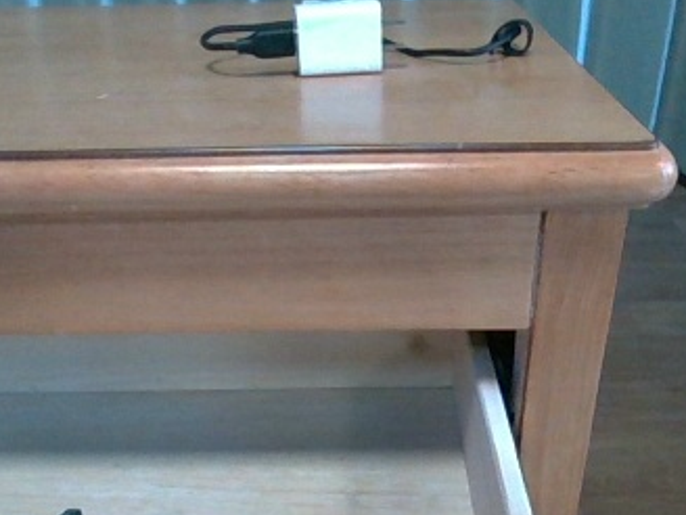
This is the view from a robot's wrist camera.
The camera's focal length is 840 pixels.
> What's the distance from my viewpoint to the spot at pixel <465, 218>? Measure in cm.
About 36.8 centimetres from the camera.
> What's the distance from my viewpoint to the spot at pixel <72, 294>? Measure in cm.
About 38.8 centimetres from the camera.
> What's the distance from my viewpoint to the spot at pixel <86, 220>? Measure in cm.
About 37.0 centimetres from the camera.
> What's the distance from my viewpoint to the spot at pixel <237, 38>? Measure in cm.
About 52.4 centimetres from the camera.
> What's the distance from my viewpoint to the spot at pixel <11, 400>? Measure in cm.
About 53.0 centimetres from the camera.
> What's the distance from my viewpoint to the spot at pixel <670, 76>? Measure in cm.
About 172.8 centimetres from the camera.
